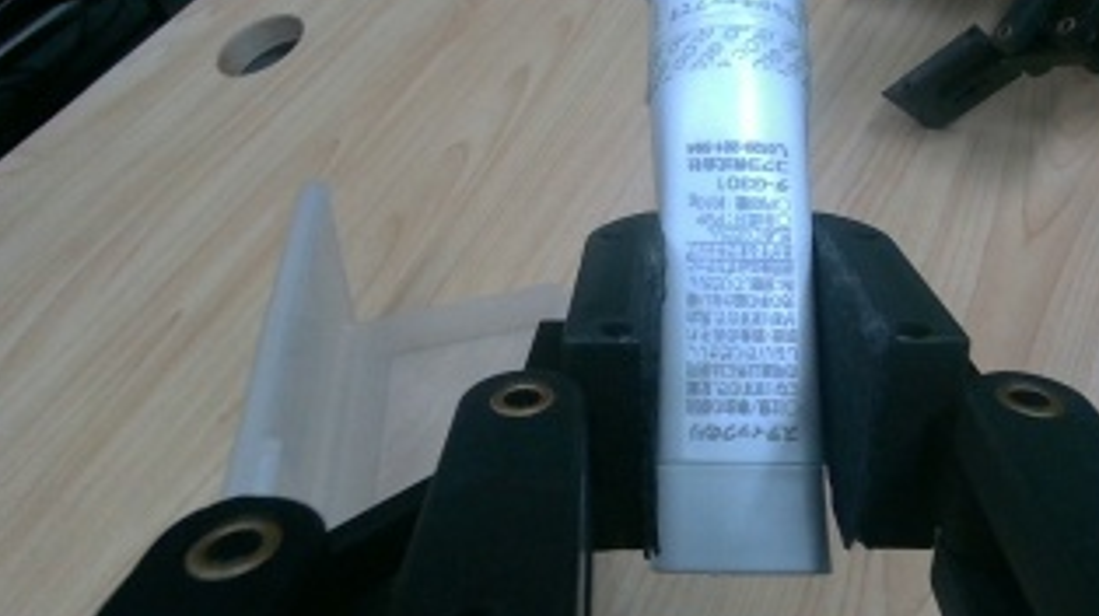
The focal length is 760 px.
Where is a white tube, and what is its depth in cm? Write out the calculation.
Position in the image: (733, 211)
Edge pixels: (662, 244), (809, 242)
Size in pixels = sqrt((809 - 662)^2 + (244 - 242)^2) = 147 px
Actual size: about 1.9 cm
Distance = focal length * actual size / size in pixels = 760 * 1.9 / 147 = 9.8 cm
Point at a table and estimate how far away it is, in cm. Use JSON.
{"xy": [131, 239], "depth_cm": 32.9}
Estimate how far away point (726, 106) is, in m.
0.104
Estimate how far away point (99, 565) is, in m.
0.240
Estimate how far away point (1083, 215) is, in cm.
24.1
